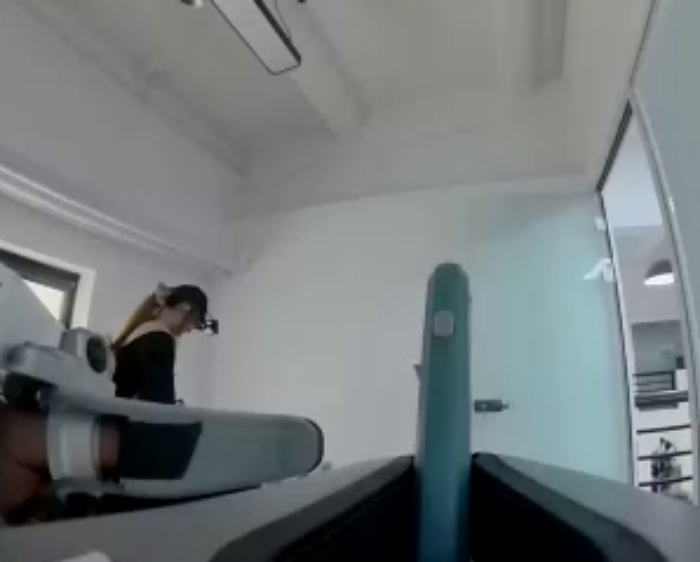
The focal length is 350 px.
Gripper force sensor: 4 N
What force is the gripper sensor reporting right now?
4 N
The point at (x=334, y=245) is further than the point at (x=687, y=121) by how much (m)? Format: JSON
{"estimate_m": 1.98}
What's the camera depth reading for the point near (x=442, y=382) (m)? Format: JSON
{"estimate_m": 0.10}
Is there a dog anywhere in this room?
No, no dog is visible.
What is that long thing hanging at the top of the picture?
A ceiling light
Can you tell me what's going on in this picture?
The camera looks up into a bright room with white walls, and parts of a gripper fill the bottom of the view. A person in dark clothing stands on the left, looking down and wearing a small device at the front of the head. On the right there is a glass panel with another space visible beyond it.
